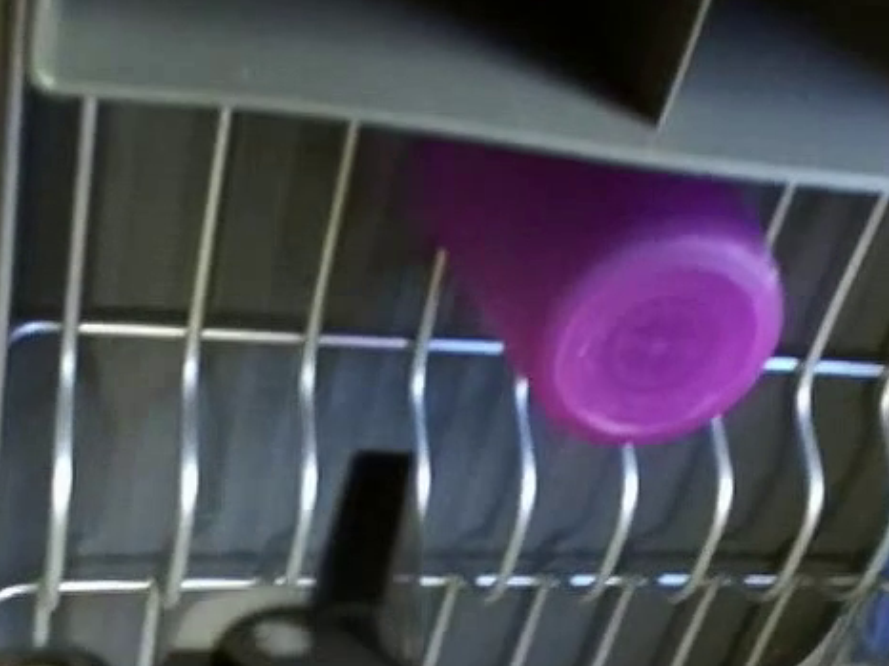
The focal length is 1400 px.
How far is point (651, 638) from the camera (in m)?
0.49
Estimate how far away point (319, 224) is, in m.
0.36
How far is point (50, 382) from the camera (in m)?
0.36
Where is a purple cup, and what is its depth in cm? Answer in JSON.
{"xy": [613, 268], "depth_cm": 27.1}
